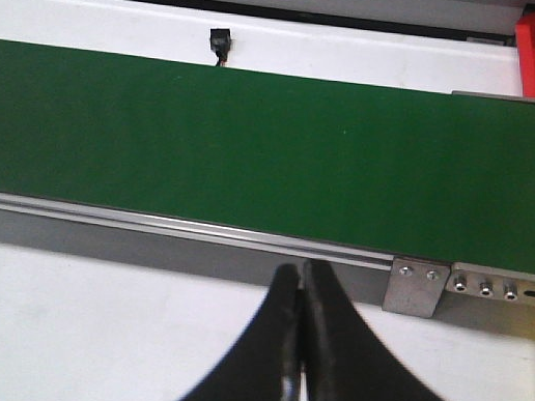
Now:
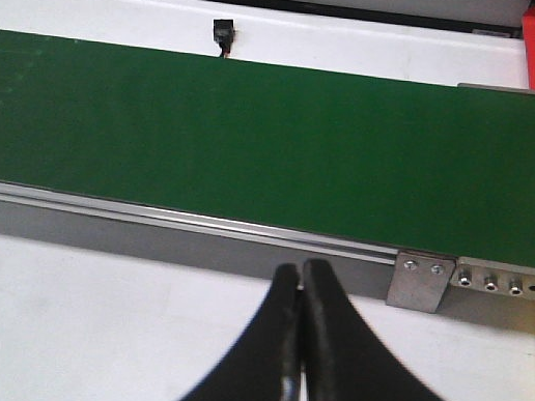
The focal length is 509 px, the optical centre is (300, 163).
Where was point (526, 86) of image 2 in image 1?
[519, 93]
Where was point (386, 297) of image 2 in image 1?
[382, 303]
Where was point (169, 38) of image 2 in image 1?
[166, 47]
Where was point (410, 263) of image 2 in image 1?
[405, 269]
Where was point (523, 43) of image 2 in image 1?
[516, 50]
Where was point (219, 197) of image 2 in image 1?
[216, 204]
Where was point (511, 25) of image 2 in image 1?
[505, 33]
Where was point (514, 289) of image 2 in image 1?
[509, 294]
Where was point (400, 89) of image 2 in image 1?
[395, 97]
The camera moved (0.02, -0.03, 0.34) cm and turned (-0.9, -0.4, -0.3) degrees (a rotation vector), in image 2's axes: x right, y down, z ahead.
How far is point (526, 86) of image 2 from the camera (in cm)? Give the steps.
Match in image 1: (519, 93)
Lens distortion: small
Without the rotation = (519, 93) rotated by (0.9, 0.4, 0.3) degrees = (524, 86)
Shift in x = 524 - 526 = -2 px, too small to triangulate
Depth ~ 48.8 cm
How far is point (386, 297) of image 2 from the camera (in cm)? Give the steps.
Match in image 1: (382, 303)
Lens distortion: small
Without the rotation = (382, 303) rotated by (0.9, 0.4, 0.3) degrees = (385, 295)
Shift in y = 295 - 297 = -2 px, too small to triangulate
Depth ~ 34.6 cm
